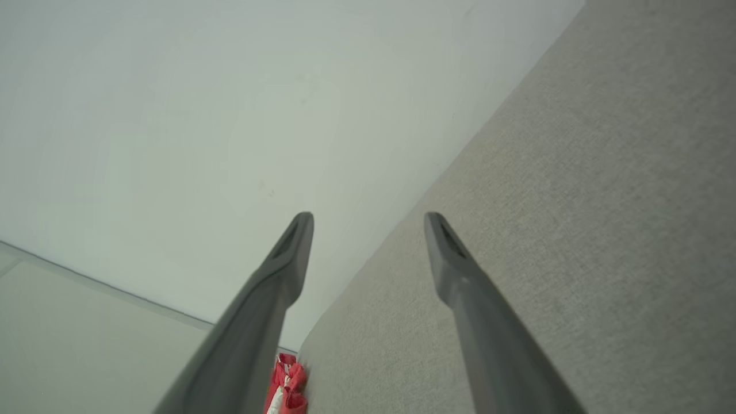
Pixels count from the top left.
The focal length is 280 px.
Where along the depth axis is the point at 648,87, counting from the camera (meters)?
Approximately 0.186 meters.

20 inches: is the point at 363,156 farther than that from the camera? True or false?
true

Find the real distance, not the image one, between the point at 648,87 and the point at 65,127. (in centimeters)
Roughly 109.8 centimeters.

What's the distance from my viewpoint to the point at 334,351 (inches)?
It's 18.7 inches away.

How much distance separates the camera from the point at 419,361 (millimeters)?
267 millimeters, roughly.

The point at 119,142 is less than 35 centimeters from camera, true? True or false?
false

